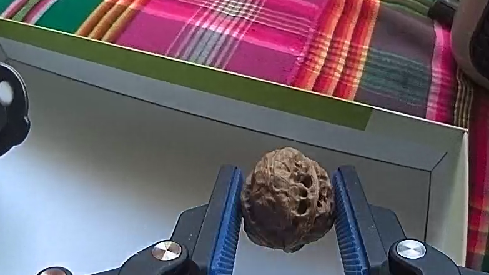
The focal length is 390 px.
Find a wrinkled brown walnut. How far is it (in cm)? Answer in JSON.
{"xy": [287, 198], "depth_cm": 10.0}
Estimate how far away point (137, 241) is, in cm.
13.2
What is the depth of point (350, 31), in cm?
21.0
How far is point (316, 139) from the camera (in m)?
0.158
